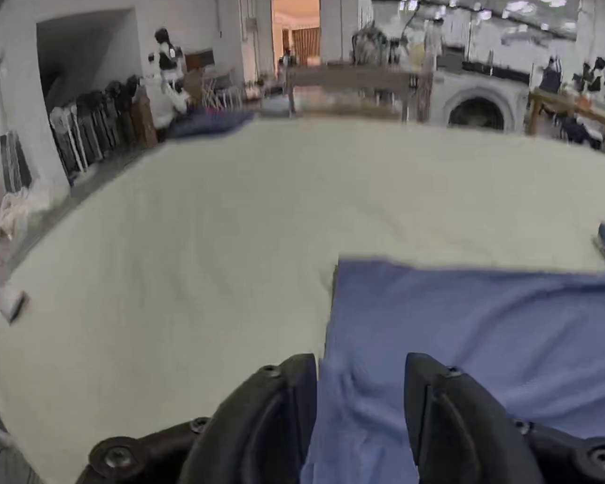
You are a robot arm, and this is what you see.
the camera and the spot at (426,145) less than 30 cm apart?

no

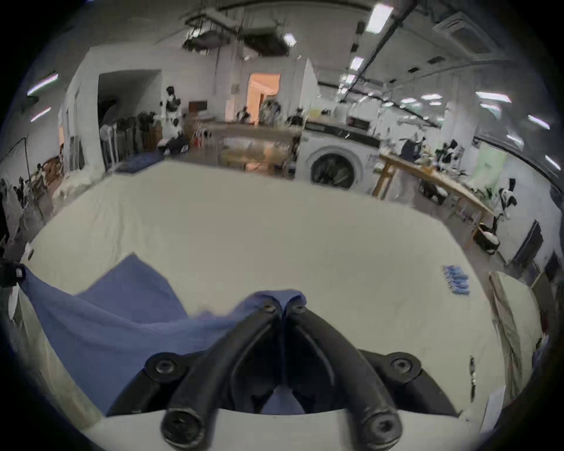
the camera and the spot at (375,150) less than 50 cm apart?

no

